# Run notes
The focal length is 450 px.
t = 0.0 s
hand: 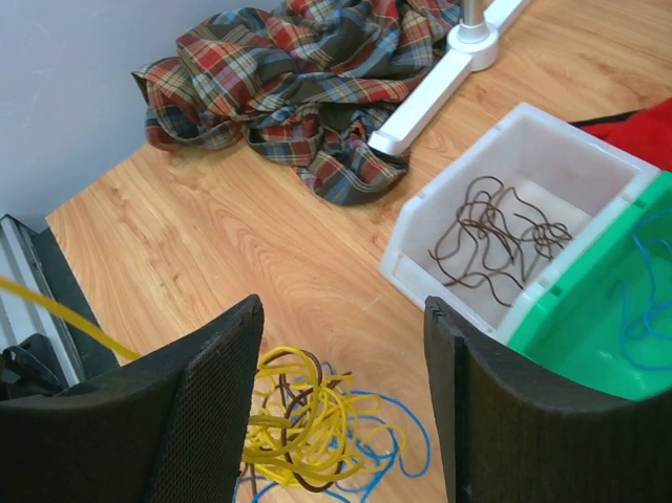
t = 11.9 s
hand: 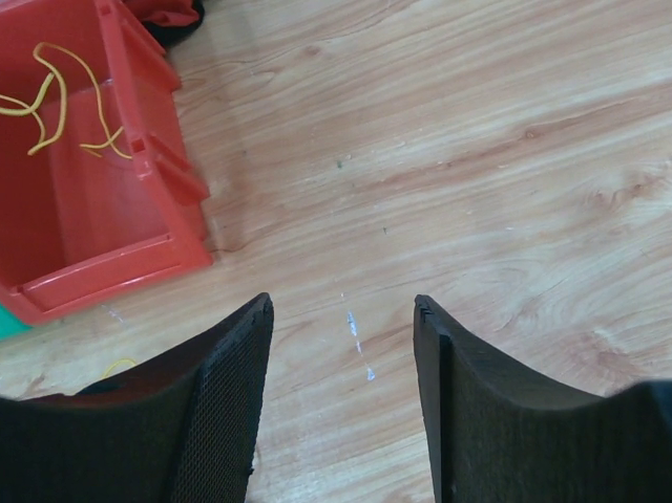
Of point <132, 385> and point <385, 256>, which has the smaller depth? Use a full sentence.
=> Between point <132, 385> and point <385, 256>, the one more in the foreground is point <132, 385>.
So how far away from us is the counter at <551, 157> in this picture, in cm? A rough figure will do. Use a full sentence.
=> Along the camera's viewing axis, the counter at <551, 157> is 27 centimeters out.
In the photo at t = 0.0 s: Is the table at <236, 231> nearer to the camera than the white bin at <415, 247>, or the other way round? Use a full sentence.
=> The white bin at <415, 247> and the table at <236, 231> differ in depth, and the closer of them is the white bin.
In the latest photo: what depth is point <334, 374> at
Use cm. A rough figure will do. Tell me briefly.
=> Measured from the camera, point <334, 374> is 27 centimeters away.
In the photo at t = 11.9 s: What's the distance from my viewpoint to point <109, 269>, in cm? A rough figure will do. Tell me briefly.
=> The camera sees point <109, 269> at a depth of 27 centimeters.
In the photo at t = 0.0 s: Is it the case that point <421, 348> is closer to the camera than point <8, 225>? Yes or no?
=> yes
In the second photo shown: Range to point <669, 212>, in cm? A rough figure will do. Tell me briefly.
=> Looking through the camera, point <669, 212> is about 25 centimeters away.
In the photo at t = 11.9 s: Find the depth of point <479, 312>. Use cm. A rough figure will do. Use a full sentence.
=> As far as I can tell, point <479, 312> is 26 centimeters from the camera.
